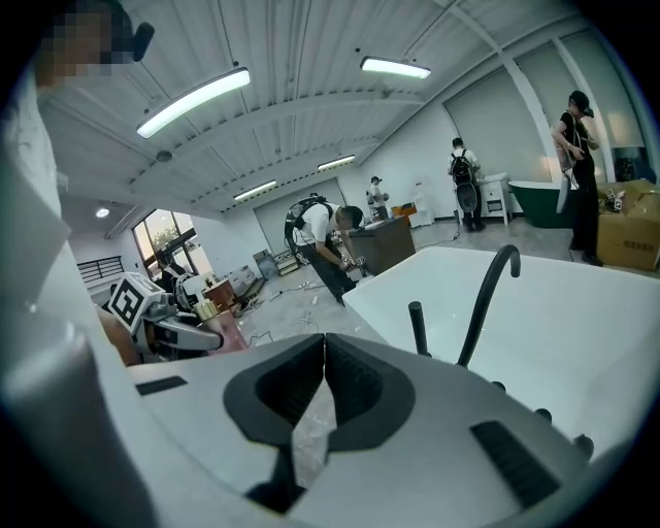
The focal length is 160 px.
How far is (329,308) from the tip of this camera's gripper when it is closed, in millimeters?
1893

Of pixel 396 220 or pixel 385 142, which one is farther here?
pixel 385 142

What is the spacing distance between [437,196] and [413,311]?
4.27m

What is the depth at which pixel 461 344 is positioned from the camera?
2.173 ft

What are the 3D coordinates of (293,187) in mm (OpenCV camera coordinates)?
(-1120, -2264, 4478)

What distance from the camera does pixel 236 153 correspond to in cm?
231.4

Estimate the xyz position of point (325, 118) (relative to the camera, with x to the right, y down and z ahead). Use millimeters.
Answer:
(-83, -2720, 2355)

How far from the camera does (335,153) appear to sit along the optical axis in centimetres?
376.4

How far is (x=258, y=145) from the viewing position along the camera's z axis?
2430mm

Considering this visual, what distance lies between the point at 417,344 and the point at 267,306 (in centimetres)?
288.5

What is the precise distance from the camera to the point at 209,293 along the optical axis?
2662 mm

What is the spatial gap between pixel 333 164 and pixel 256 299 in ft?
14.00

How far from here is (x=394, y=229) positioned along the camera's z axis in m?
1.64

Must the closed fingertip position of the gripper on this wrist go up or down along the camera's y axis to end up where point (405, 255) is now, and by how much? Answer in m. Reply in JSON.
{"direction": "up", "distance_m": 0.114}

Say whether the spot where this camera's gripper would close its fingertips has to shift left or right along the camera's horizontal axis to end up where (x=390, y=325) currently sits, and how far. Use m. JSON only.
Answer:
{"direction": "right", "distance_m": 0.229}

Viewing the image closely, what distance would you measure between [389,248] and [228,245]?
177.90 inches

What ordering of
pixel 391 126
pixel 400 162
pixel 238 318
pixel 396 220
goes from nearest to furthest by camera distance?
pixel 396 220
pixel 238 318
pixel 391 126
pixel 400 162

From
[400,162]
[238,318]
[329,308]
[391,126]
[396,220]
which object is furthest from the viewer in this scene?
[400,162]

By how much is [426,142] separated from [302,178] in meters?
3.57

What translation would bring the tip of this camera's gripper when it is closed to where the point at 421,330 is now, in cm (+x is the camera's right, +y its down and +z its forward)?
(21.9, 11.0, 20.7)

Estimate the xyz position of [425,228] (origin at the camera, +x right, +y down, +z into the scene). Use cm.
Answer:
(241.5, -81.0, 353.0)

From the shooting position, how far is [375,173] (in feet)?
15.93

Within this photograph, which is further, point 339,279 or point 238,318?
point 238,318

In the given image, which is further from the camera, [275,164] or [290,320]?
[275,164]

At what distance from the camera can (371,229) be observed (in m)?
1.63

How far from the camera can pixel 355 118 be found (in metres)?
2.63

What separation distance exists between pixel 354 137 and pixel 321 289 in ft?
13.17
